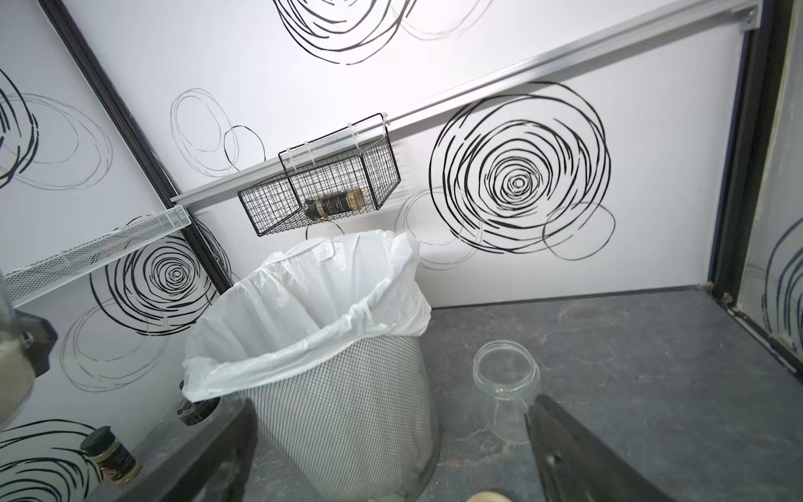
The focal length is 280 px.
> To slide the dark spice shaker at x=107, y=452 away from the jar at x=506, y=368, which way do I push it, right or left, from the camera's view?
left
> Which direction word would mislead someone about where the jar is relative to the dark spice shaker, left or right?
left
